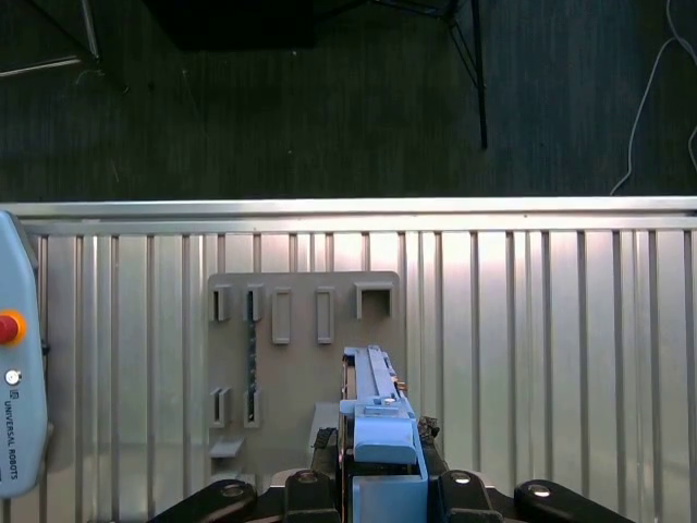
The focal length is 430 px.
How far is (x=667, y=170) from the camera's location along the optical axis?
1299 millimetres

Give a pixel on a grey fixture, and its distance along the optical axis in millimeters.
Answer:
[300,360], 460 millimeters

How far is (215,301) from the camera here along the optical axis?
0.443 metres

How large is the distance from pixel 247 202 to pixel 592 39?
1358mm

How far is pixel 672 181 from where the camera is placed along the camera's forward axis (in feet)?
4.259

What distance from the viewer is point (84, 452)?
1.536ft

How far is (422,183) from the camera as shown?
1.291m

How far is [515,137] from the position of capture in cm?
129.6

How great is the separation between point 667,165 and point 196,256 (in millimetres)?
1439

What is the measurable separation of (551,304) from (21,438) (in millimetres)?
571

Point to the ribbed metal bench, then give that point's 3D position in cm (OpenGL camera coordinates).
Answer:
(543, 349), at (21.5, -9.1, -47.1)

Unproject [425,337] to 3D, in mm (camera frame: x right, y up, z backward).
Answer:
(84, -77, -472)

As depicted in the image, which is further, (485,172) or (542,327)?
(485,172)

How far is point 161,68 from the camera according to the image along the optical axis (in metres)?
1.304

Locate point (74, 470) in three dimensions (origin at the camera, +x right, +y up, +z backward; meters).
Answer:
(-0.301, -0.224, -0.468)

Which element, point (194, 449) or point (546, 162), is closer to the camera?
point (194, 449)

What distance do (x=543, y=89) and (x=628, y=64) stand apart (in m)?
0.279

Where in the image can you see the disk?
(371, 380)

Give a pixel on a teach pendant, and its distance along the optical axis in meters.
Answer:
(16, 372), 0.429 meters

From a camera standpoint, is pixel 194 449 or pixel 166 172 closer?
pixel 194 449

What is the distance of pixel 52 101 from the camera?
51.21 inches
